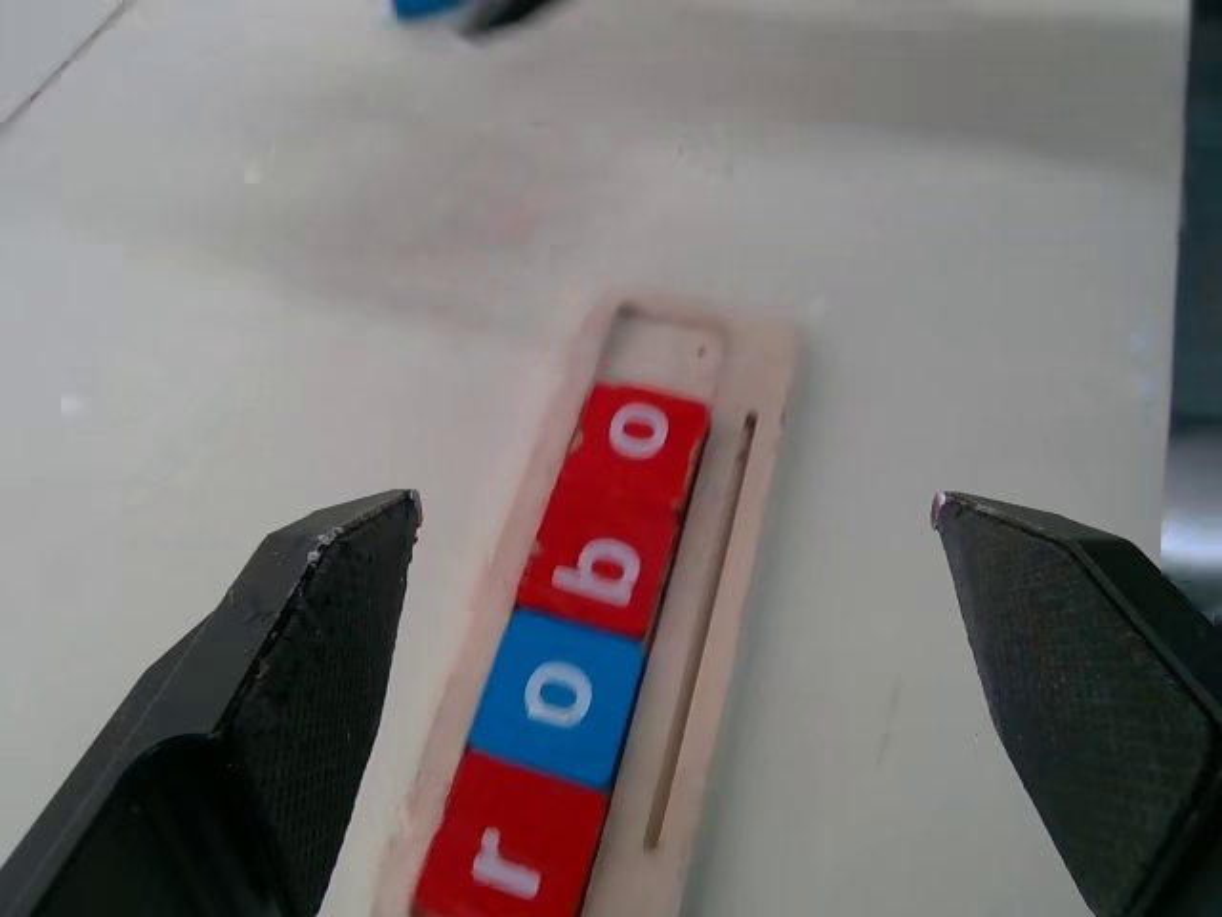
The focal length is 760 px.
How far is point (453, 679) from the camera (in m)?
0.168
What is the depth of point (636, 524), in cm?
17.7
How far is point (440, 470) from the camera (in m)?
0.198
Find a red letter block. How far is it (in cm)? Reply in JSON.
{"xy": [516, 841], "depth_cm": 14.7}
